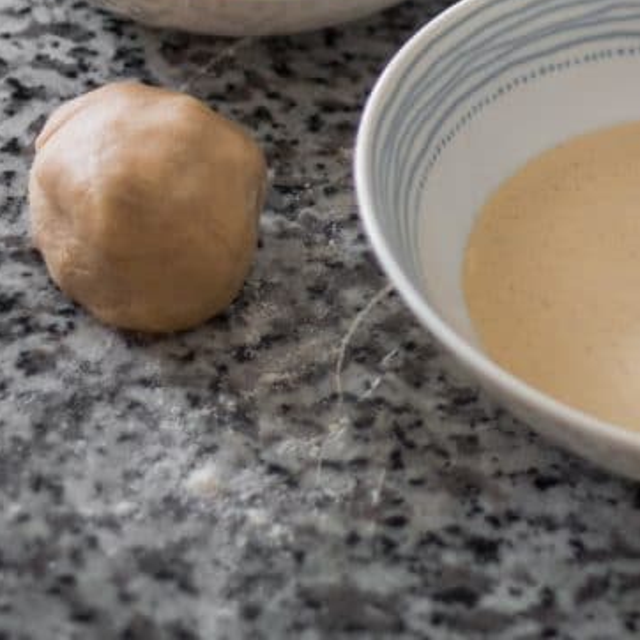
Question: how wide the round ball of pasta dough at (145, 205) is? I need it in centimetres. Answer in JSON.
Answer: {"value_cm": 7.3}

